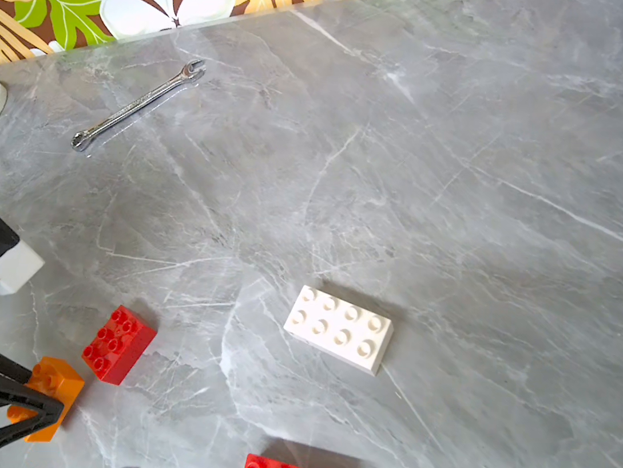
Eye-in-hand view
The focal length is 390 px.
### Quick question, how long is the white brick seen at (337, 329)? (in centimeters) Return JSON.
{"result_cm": 6.6}

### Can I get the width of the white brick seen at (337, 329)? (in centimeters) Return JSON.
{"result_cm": 3.2}

